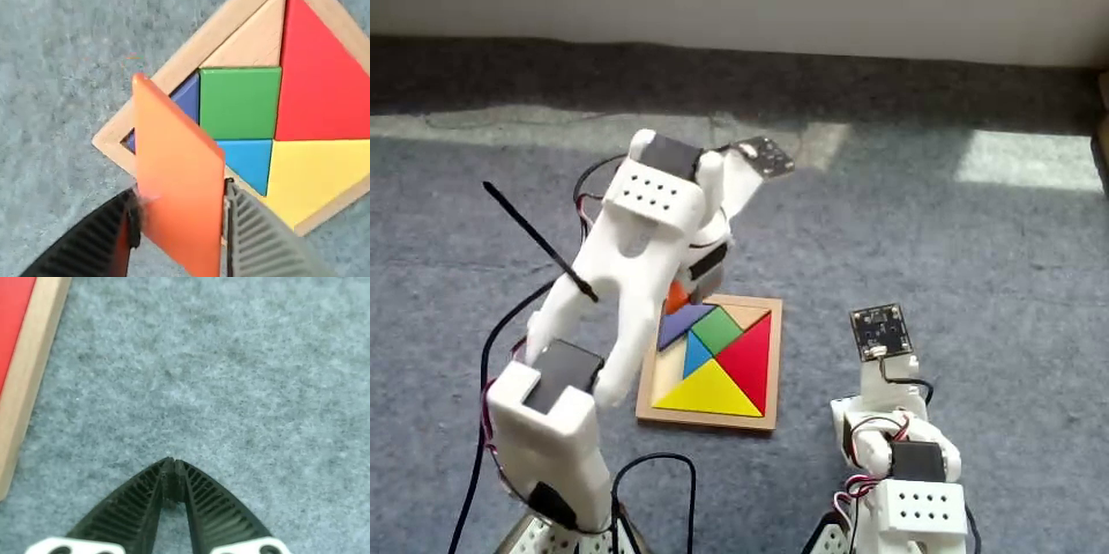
Measured from the camera, is the point at (287,191) farther than the point at (273,250)? -> Yep.
Need depth of the tray at (191,55) from the camera. No need to be exact. Don't use digits. -> Seven inches.
Checking: how far is the point at (208,94) from my camera right now? No need to be exact. Don't use digits. -> Seven inches.
